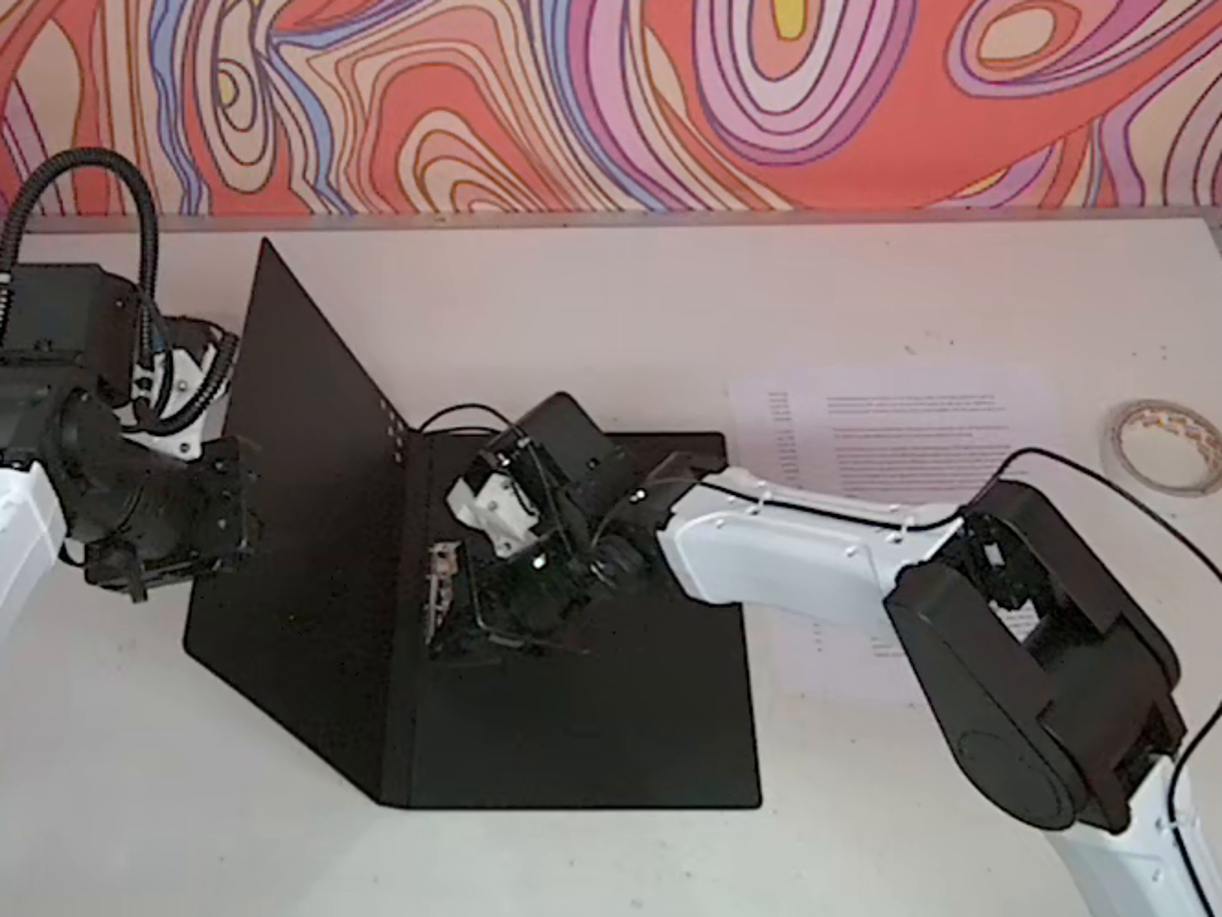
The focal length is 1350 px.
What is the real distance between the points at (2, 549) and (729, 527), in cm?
35.7
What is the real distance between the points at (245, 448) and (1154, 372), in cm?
78.5
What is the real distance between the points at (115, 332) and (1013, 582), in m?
0.45
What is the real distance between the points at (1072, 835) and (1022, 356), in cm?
62.6
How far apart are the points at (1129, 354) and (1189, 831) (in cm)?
61.4
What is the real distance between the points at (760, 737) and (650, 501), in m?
0.25
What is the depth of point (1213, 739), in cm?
58.0
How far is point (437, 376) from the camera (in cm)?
113.1
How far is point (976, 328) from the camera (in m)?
1.17
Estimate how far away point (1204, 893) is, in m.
0.61
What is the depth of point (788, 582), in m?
0.68
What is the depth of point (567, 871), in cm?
86.2
